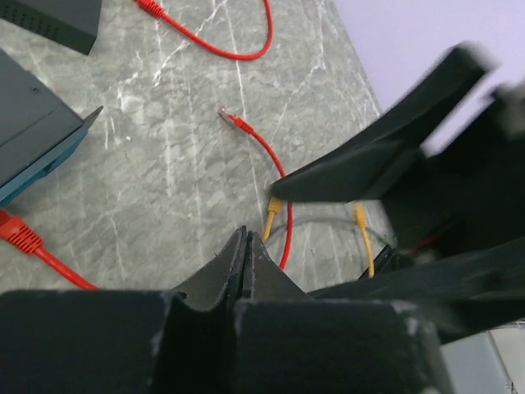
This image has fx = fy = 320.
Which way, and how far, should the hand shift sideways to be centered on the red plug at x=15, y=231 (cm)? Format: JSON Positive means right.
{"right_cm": -13.5}
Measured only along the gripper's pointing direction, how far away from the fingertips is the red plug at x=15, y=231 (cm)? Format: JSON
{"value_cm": 1.8}
